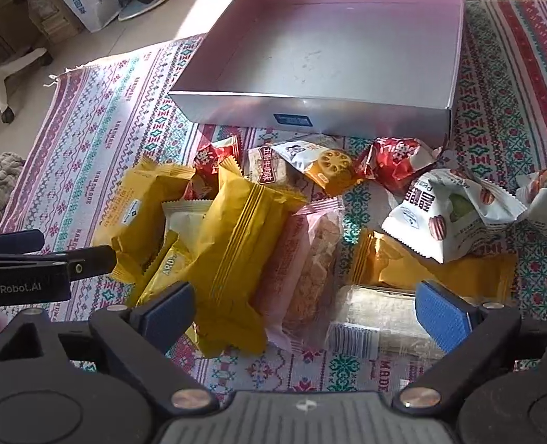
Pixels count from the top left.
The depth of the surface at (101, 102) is 43 centimetres.
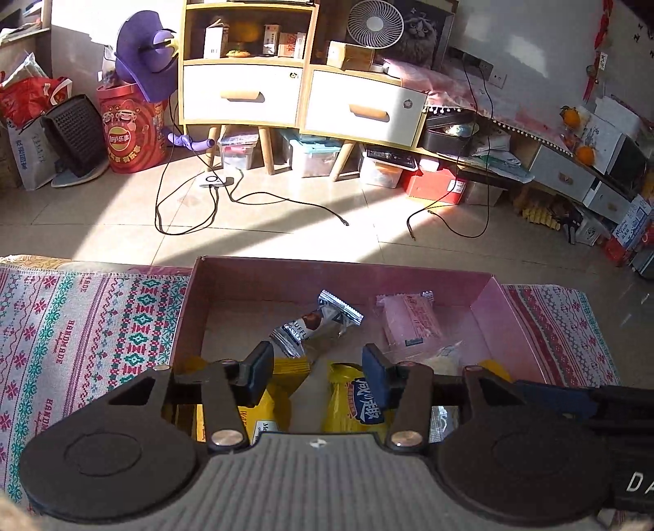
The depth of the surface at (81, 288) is 21 centimetres.
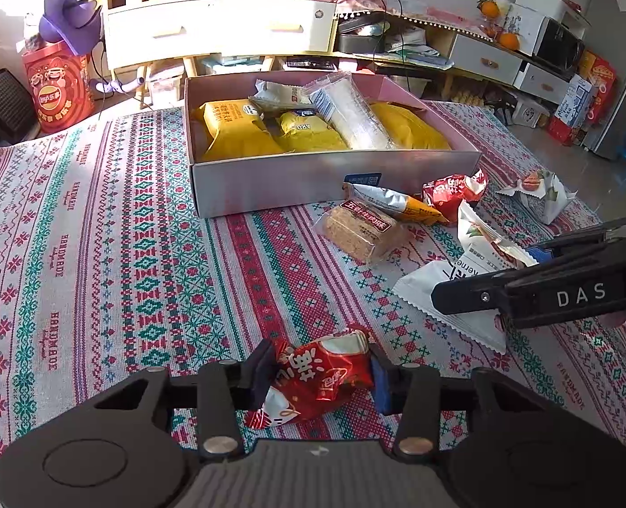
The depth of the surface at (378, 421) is 15 centimetres.
